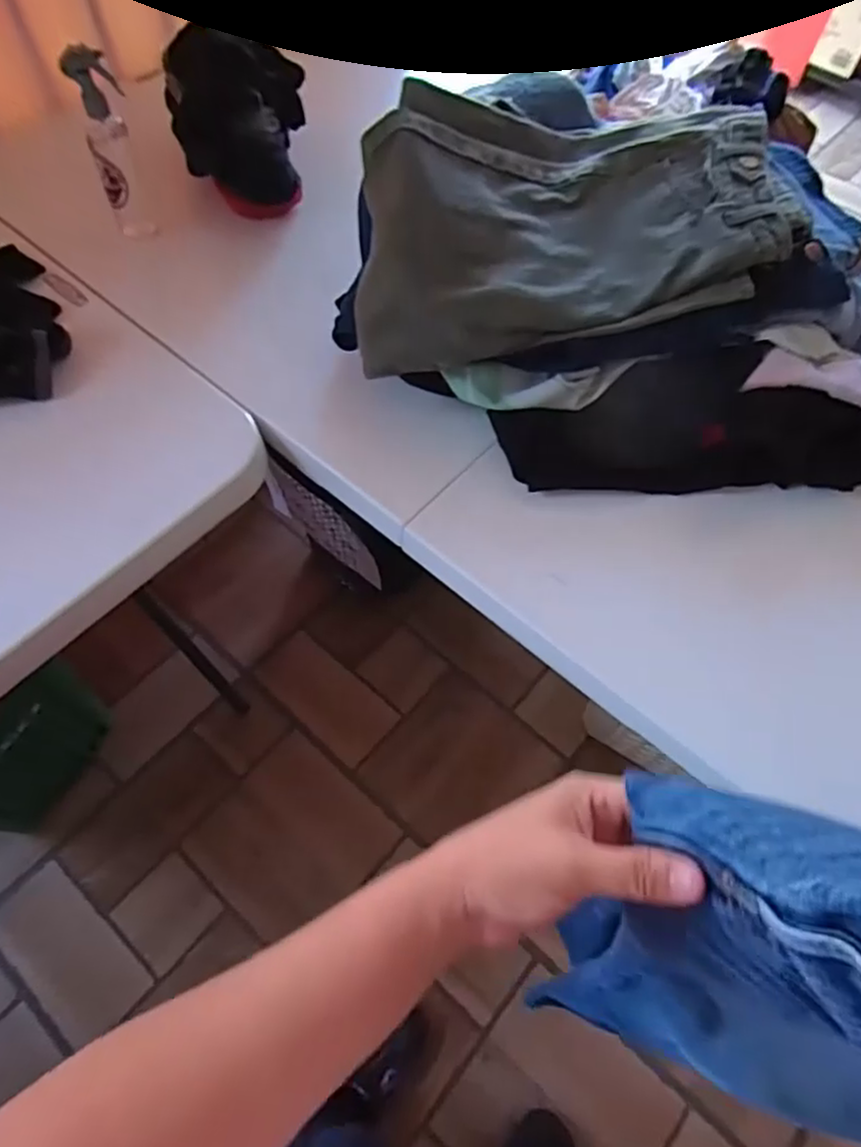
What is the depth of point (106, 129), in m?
0.785
